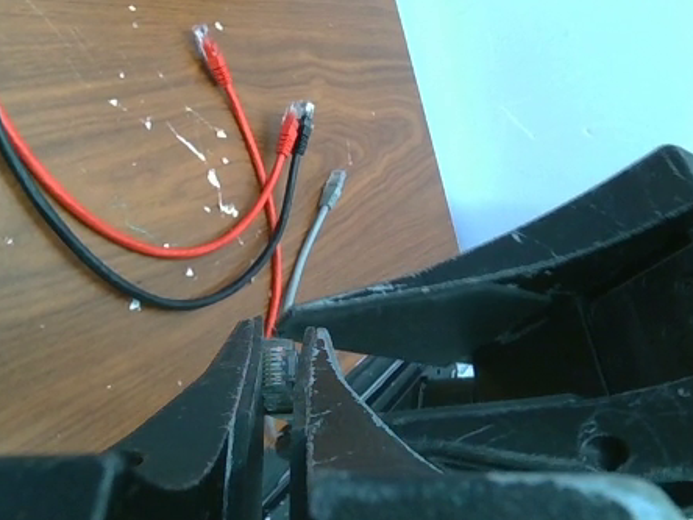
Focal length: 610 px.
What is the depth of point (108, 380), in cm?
31.0
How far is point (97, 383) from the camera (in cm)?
30.4
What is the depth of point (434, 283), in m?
0.175
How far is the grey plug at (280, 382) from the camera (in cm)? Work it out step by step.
Real size ≈ 1.6 cm
Edges: (280, 341), (280, 414)
Size in pixels = 414 - 341 = 73 px
Depth = focal length × real size / size in pixels = 610 × 1.6 / 73 = 13.4 cm
